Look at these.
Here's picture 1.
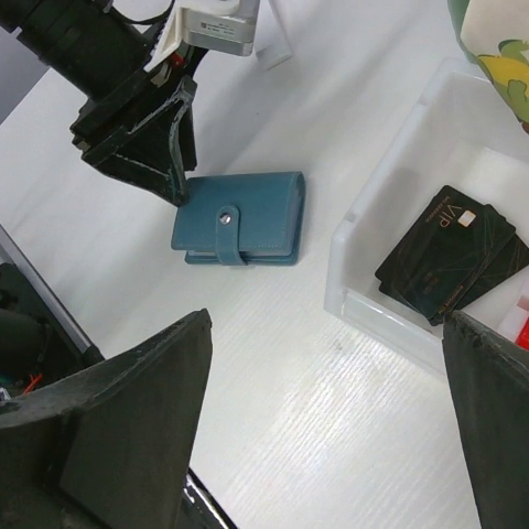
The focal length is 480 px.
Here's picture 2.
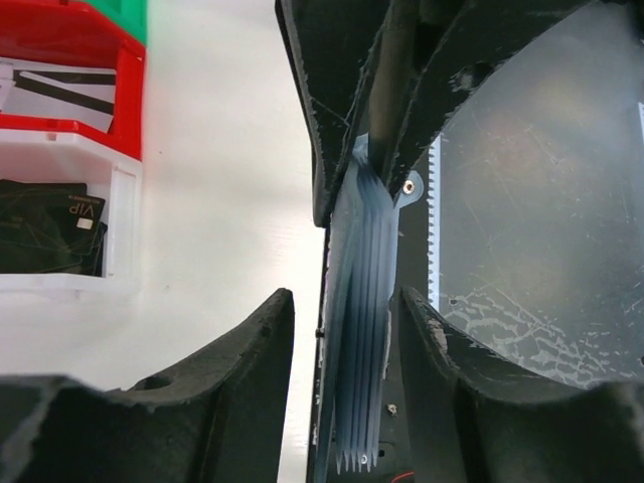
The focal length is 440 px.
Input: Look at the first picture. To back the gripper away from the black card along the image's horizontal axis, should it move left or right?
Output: left
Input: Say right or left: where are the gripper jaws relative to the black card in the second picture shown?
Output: right
